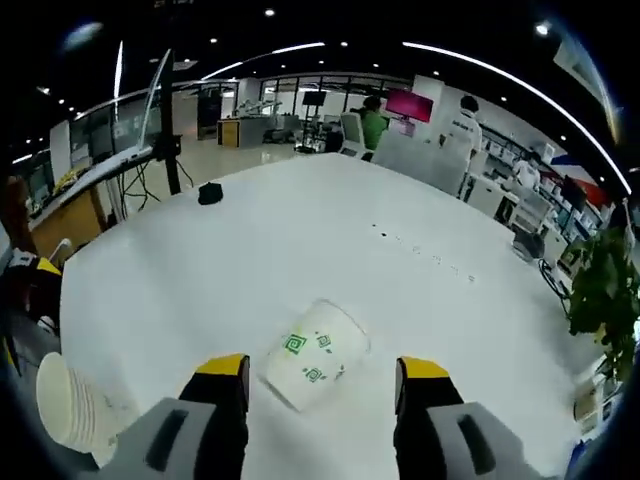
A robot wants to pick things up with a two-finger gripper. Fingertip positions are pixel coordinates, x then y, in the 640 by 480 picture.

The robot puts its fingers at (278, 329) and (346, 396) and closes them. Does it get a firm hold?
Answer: Yes

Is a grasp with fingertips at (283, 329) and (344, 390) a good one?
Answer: Yes

